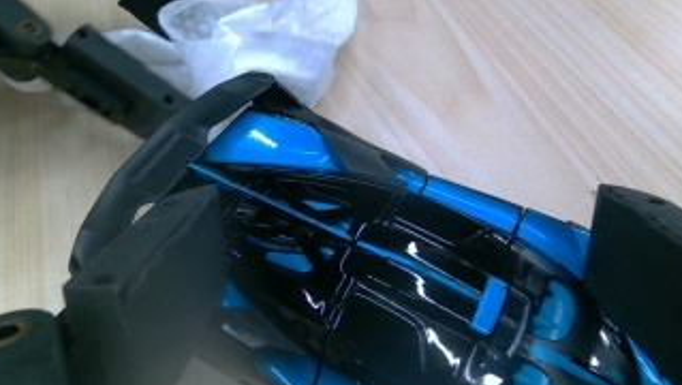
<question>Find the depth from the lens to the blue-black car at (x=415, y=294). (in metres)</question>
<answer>Roughly 0.090m</answer>
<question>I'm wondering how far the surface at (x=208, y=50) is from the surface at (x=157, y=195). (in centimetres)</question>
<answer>Roughly 5.6cm</answer>
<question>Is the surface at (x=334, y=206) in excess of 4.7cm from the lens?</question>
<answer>Yes</answer>
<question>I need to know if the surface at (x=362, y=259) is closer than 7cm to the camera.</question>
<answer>No</answer>
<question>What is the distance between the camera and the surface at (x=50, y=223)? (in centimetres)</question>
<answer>Roughly 14.8cm</answer>
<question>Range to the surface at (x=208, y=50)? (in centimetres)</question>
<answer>Roughly 14.6cm</answer>
